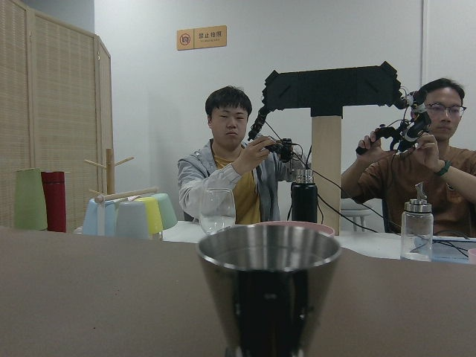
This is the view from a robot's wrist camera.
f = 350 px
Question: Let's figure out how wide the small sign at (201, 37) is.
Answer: 0.15 m

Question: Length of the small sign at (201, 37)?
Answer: 0.40 m

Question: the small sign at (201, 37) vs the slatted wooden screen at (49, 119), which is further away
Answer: the small sign

